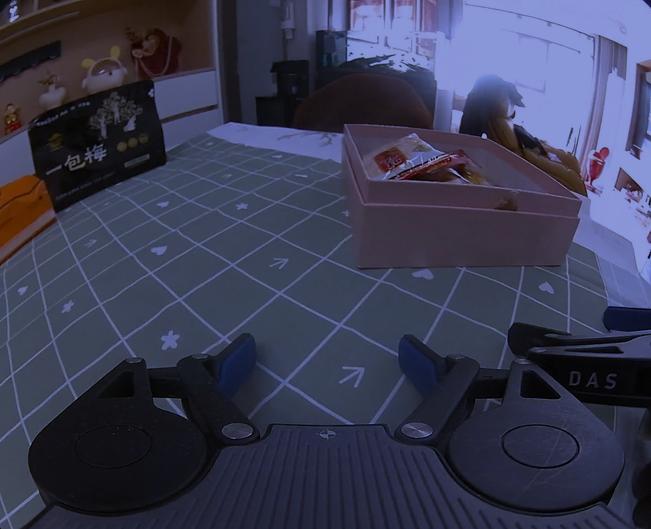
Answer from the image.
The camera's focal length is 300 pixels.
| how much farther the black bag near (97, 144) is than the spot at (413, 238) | 14.6 centimeters |
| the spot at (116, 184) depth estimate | 38.8 centimeters |
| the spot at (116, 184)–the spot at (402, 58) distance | 204.7 centimeters |
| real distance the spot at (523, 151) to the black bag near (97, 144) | 192.1 centimeters |
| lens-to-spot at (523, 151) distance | 141.3 centimeters |
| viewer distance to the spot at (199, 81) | 109.0 centimeters |
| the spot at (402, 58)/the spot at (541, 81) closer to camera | the spot at (402, 58) |
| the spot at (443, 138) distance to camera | 33.4 centimeters |
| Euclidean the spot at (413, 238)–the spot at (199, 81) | 136.0 centimeters |
